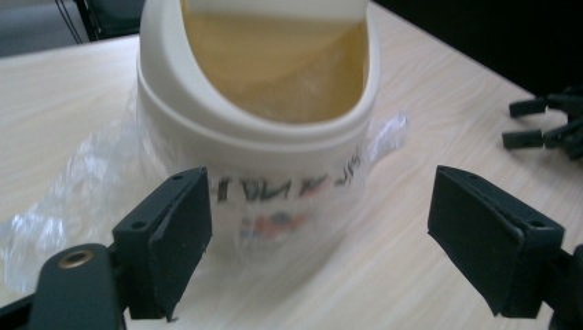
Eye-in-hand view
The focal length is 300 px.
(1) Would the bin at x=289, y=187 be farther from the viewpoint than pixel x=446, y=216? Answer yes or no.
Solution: yes
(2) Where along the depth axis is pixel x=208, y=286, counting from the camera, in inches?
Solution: 8.6 in
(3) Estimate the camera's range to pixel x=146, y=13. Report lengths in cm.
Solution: 12.7 cm
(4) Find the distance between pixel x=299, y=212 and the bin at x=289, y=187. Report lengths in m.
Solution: 0.034 m
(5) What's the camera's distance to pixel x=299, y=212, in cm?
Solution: 18.5 cm
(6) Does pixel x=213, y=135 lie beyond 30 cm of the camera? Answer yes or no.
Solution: no
